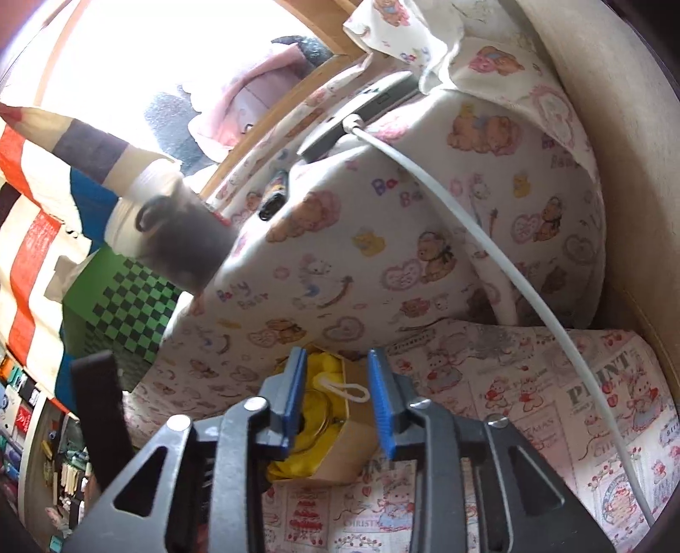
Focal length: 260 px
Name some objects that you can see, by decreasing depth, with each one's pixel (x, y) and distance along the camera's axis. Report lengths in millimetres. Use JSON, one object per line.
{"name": "pink cloth", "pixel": [264, 80], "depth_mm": 235}
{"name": "clear plastic jar", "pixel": [160, 223], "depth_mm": 163}
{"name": "cardboard box", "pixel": [356, 442], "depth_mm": 148}

